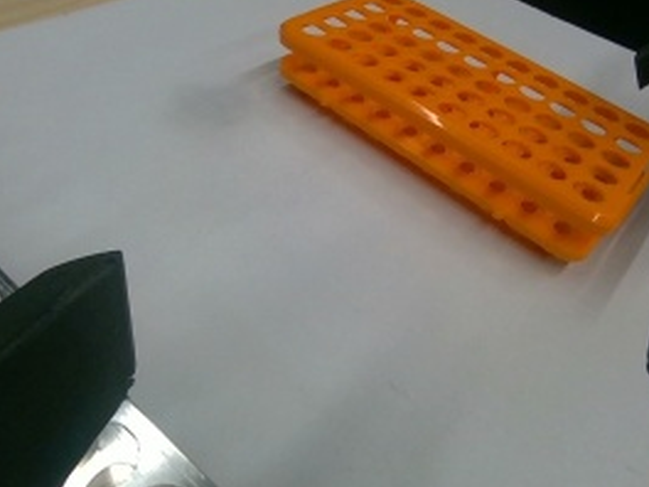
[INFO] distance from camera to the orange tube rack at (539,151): 30.3 cm
